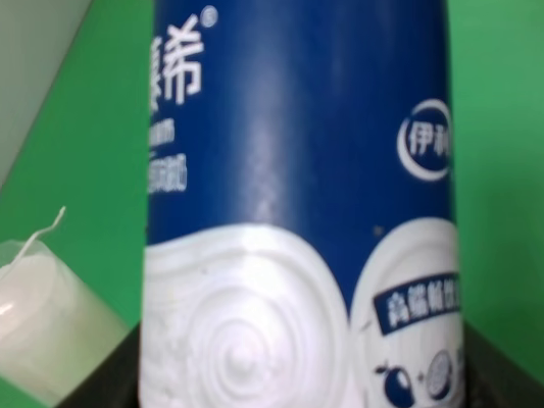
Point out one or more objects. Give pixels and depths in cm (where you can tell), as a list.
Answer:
- candle (22, 318)
- bottle (295, 211): 7.5 cm

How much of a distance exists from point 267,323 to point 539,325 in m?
0.204

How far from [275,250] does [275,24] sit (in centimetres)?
2.7

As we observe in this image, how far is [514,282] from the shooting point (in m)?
0.257

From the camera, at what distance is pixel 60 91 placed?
1.645ft

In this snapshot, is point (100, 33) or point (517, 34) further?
point (100, 33)

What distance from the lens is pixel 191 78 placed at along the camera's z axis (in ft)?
0.257

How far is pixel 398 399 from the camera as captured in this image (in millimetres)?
77

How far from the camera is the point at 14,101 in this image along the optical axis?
56.9cm

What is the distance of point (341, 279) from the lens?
2.96 inches

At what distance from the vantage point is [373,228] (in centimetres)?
7.6

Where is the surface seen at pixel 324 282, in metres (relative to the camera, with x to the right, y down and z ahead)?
(0.006, 0.009, 0.075)

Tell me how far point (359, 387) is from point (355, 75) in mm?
38

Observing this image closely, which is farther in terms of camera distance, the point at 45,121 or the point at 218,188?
the point at 45,121

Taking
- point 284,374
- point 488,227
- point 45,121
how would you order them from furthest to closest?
point 45,121 > point 488,227 > point 284,374

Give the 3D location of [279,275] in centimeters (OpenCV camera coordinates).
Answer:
(0.1, 0.9, 7.4)

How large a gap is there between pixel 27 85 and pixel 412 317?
1.875ft

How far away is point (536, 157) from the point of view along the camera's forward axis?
11.10 inches
